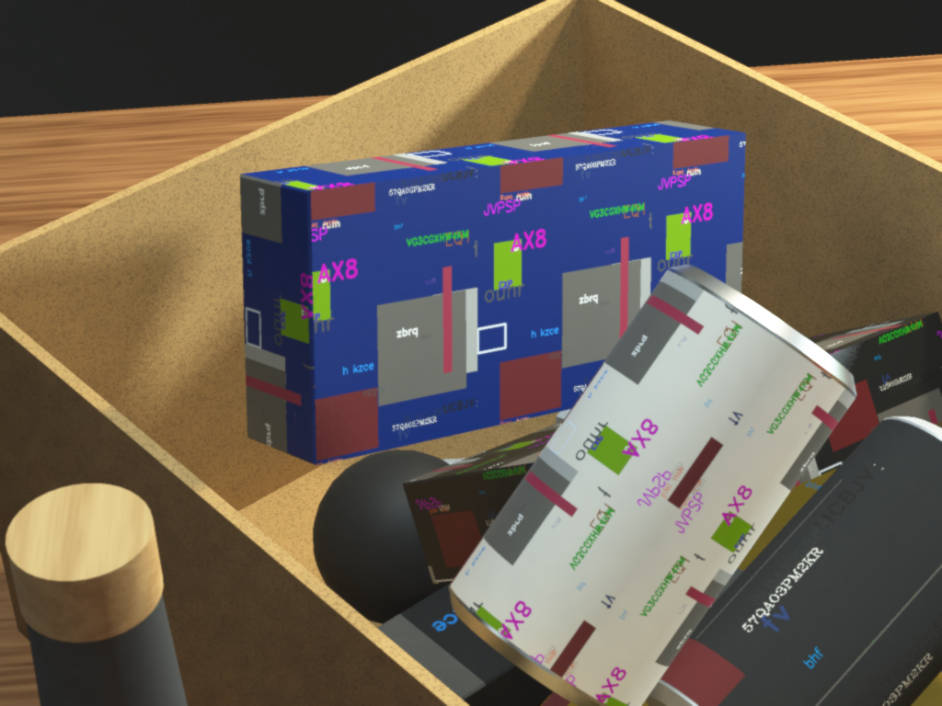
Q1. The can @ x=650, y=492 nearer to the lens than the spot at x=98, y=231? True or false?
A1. True

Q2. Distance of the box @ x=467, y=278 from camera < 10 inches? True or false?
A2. False

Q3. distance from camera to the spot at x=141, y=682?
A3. Depth: 18.2 inches.

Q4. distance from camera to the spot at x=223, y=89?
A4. Approximately 113.8 inches.

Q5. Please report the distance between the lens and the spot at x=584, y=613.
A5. Close to 24.3 inches.

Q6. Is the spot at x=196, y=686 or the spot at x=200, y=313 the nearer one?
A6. Going with the spot at x=196, y=686.

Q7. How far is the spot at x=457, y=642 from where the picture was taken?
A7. Looks like 31.1 inches.

